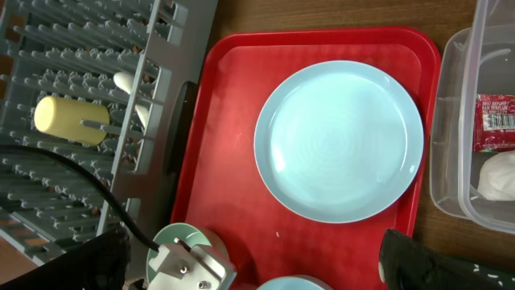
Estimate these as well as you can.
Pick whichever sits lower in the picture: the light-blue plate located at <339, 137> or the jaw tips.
the jaw tips

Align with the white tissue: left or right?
right

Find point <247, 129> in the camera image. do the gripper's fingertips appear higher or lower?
lower

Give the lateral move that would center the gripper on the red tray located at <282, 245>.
right 0.032 m

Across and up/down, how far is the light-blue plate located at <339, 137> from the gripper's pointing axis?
right 0.097 m / down 0.049 m

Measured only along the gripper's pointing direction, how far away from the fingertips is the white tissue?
0.112 m

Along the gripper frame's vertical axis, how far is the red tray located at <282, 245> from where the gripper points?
down 0.175 m

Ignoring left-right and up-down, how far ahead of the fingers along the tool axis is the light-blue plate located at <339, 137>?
0.211 m

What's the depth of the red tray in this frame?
0.320 m

